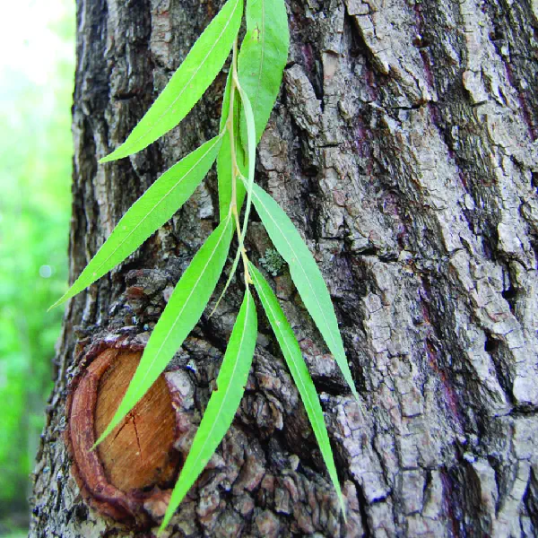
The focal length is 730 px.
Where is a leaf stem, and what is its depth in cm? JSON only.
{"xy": [234, 162], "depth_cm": 31.9}
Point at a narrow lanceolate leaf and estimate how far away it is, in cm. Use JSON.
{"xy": [297, 371], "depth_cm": 30.0}
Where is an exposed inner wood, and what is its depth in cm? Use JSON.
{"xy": [137, 430], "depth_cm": 30.3}
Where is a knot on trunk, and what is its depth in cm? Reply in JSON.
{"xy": [128, 446], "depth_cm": 30.2}
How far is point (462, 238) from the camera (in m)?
0.32
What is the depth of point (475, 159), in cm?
32.5
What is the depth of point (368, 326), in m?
0.31
